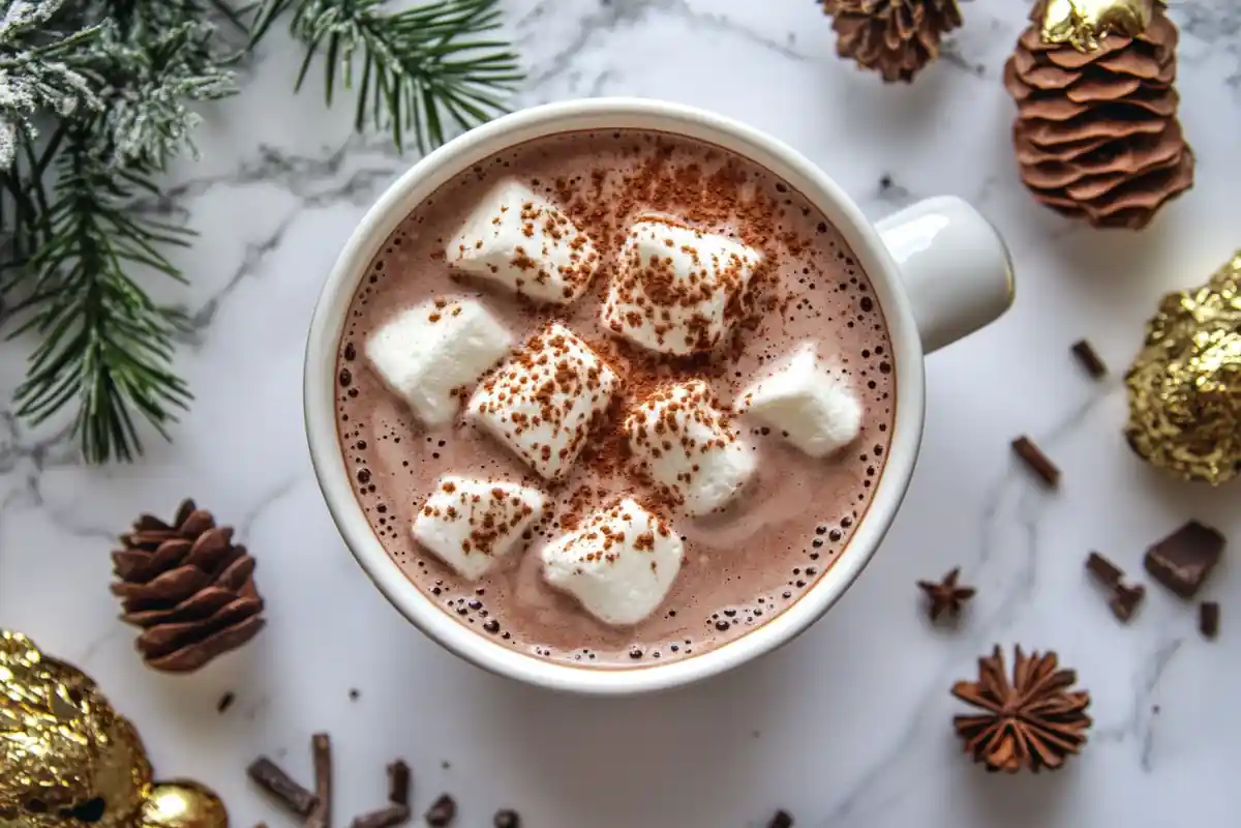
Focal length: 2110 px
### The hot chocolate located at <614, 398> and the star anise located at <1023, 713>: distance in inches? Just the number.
4.0

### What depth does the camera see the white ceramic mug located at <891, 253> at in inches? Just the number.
14.2

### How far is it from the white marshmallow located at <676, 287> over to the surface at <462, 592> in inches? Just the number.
2.5

